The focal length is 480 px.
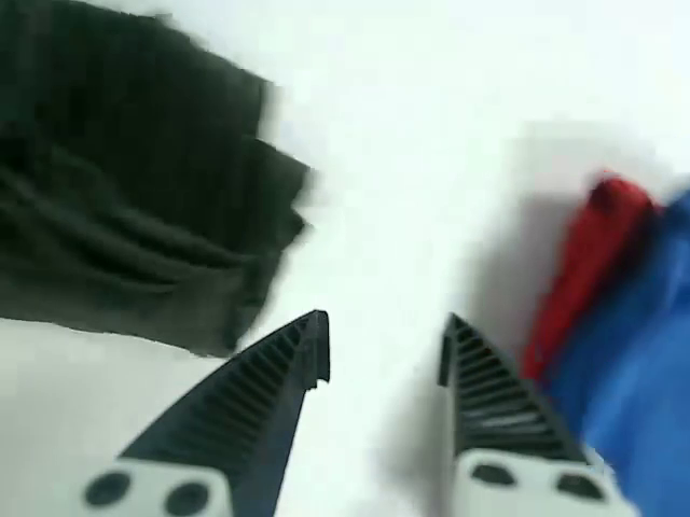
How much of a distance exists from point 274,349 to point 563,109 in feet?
0.52

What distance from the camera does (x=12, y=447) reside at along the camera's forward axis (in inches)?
7.04

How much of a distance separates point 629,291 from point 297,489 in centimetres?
14.2

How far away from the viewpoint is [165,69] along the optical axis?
18.0 cm

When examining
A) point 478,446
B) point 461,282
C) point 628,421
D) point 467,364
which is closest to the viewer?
point 478,446

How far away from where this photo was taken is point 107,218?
0.18 meters

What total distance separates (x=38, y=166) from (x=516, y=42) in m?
0.19

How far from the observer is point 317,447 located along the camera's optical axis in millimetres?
192

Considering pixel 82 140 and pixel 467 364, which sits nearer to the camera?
pixel 467 364

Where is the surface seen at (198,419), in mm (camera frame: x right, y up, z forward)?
(-29, -30, 91)

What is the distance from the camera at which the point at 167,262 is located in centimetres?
18.2

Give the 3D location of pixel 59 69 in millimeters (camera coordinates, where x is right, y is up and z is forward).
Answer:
(-107, 69, 177)

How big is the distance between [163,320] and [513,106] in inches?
6.31

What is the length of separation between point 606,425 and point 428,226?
0.09 meters

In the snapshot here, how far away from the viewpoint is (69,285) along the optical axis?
179 millimetres

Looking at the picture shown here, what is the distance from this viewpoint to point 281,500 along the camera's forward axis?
191 millimetres

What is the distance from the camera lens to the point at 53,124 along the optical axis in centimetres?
17.7

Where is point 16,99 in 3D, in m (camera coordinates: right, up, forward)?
(-0.122, 0.058, 0.175)

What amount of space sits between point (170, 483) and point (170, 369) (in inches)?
4.77

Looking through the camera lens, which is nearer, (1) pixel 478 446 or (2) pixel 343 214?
(1) pixel 478 446

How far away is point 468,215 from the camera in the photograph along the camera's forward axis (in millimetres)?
196

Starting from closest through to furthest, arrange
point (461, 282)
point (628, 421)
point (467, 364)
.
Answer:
1. point (467, 364)
2. point (628, 421)
3. point (461, 282)
